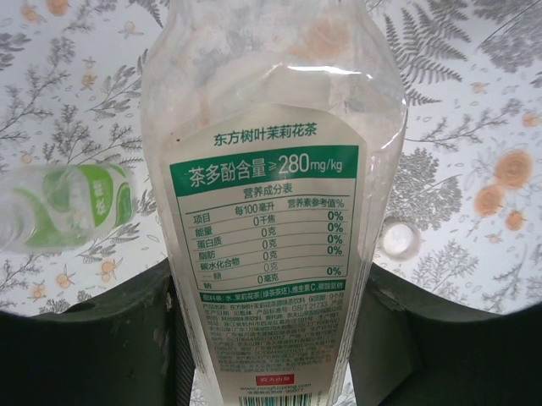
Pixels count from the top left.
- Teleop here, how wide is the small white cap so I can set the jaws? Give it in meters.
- 0.045 m.
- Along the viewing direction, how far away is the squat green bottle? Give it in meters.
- 0.217 m.
